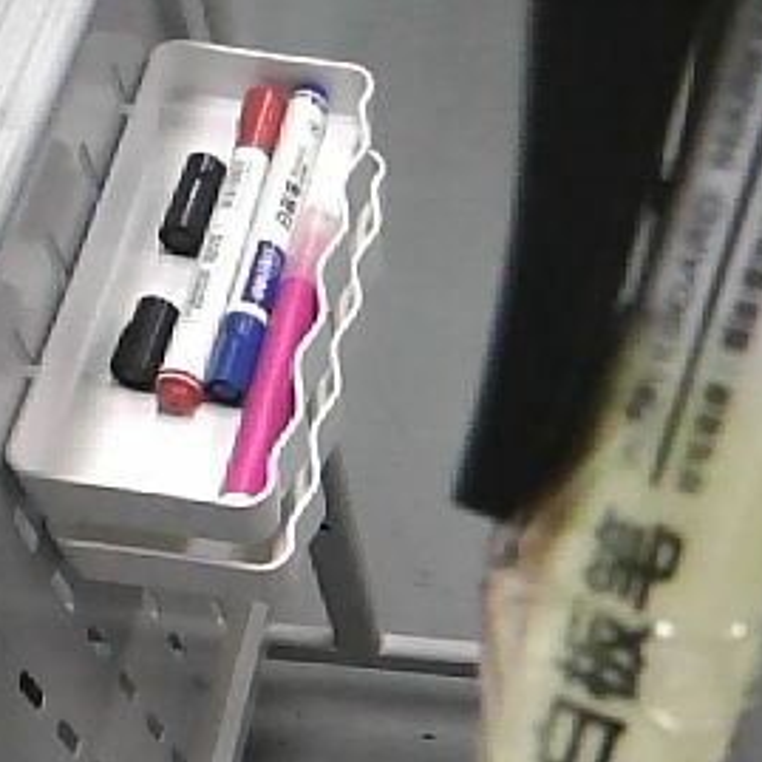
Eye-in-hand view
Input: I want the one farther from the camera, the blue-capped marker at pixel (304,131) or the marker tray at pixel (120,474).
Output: the blue-capped marker
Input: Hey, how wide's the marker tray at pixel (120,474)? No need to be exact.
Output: 9 centimetres
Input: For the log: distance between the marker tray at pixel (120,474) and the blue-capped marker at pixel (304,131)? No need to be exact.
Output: 17 centimetres
